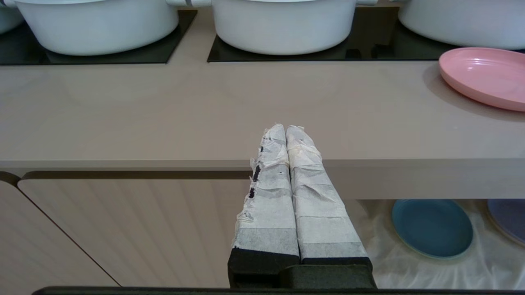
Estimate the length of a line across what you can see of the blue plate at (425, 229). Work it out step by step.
Real span ~ 18.9 cm
Endpoints: (395, 229), (472, 229)
Span in the image = 472 - 395 = 77 px
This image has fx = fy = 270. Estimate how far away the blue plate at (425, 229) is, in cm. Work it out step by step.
Distance = focal length * real span / span in the image = 270 * 18.9 / 77 = 66.3 cm
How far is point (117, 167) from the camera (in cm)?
33.9
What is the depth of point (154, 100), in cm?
42.9
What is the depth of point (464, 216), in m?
0.703
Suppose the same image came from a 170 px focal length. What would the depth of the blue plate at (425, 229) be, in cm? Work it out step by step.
Distance = focal length * real span / span in the image = 170 * 18.9 / 77 = 41.7 cm
